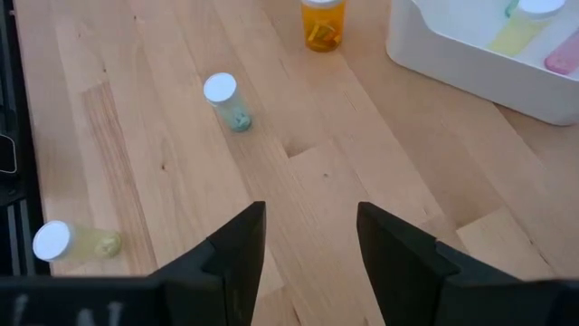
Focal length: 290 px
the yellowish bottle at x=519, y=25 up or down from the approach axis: Up.
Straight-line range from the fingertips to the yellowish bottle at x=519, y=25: 241 mm.
